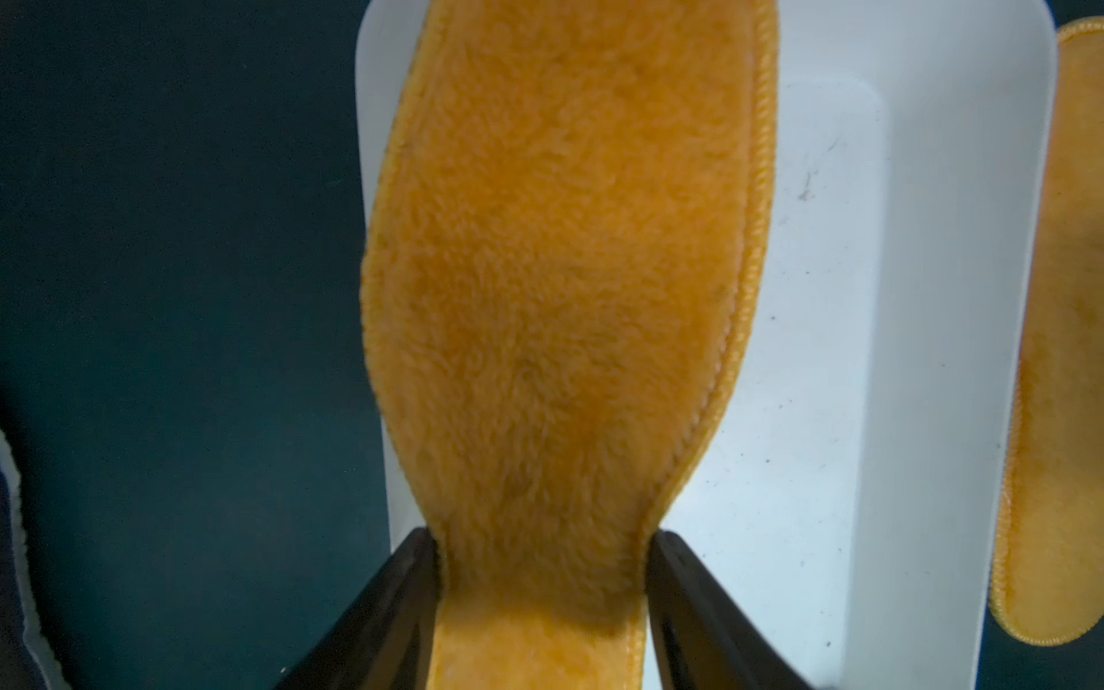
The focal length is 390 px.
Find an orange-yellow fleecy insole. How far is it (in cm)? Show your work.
Location: (572, 209)
Opposite edges: (364, 337), (744, 349)
Size in the image = √((744 − 364)² + (349 − 337)²) = 380 px
True size ≈ 7.4 cm
Depth = focal length × true size / size in the image = 390 × 7.4 / 380 = 7.6 cm
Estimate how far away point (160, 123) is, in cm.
13.0
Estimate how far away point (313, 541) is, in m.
0.151
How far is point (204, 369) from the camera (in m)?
0.141
